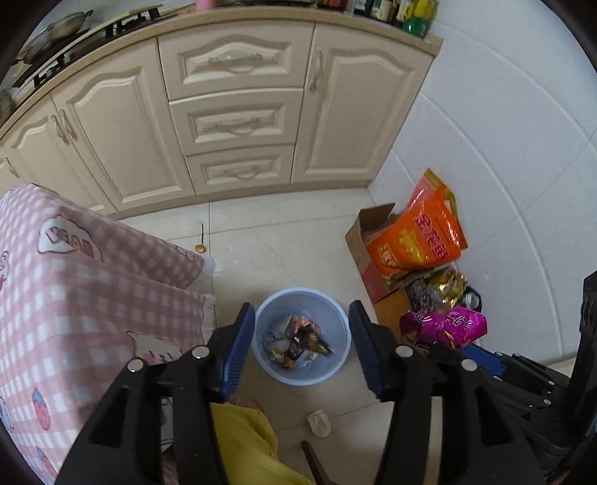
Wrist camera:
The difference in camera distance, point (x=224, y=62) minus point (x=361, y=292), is -17.4 in.
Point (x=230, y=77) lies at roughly 18.7 in from the camera.
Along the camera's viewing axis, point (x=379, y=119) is 27.9 in out.
